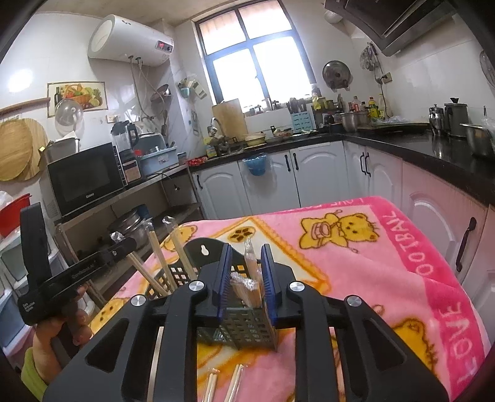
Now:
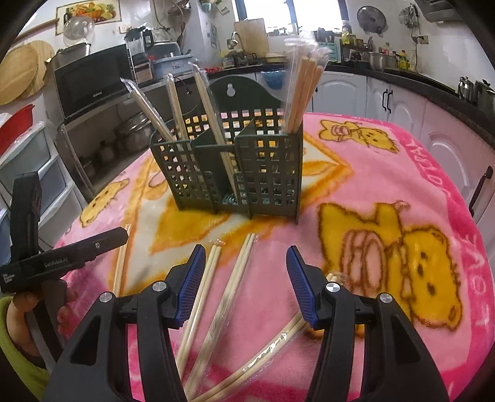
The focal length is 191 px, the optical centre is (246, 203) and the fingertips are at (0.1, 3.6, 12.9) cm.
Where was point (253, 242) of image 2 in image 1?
[241, 371]
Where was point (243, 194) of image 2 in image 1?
[228, 336]
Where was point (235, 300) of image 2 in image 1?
out of view
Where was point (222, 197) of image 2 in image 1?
[213, 335]
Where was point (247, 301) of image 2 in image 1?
out of view
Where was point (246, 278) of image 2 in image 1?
[238, 396]
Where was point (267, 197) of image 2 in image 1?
[247, 338]
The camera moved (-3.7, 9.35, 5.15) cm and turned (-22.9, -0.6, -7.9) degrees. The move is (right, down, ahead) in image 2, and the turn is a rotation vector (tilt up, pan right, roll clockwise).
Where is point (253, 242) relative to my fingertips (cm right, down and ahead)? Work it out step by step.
Same point in image 1: (241, 371)
Lens distortion: too large to triangulate
Estimated depth ≈ 20.6 cm
Right of the camera ≈ 0.8 cm
Down from the camera ≈ 4.4 cm
From the fingertips = (right, down, depth) − fingertips = (0.8, 4.4, 20.6) − (0.1, 3.6, 12.9) = (0.7, 0.8, 7.7) cm
Is that point where the fingertips would close? no
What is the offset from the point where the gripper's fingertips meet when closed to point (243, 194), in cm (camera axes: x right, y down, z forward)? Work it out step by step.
Same point in image 1: (228, 336)
Lens distortion: too large to triangulate
Estimated depth ≈ 22.3 cm
Right of the camera ≈ -0.2 cm
Down from the camera ≈ -1.0 cm
From the fingertips = (right, down, depth) − fingertips = (-0.2, -1.0, 22.3) − (0.1, 3.6, 12.9) = (-0.3, -4.6, 9.4) cm
Is that point where the fingertips would close? no
